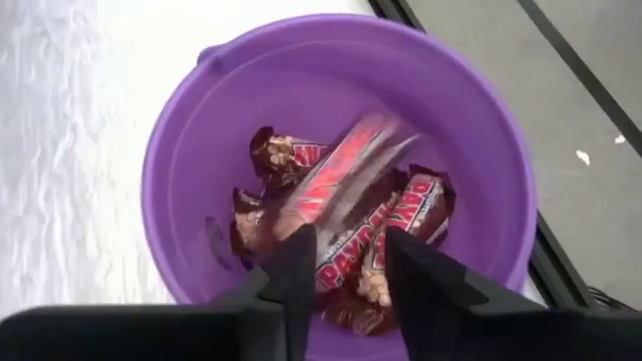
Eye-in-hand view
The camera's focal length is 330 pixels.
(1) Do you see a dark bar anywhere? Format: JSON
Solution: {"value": true}
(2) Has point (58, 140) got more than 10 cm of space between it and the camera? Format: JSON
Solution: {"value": true}
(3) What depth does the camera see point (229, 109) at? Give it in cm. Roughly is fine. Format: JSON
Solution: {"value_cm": 16}
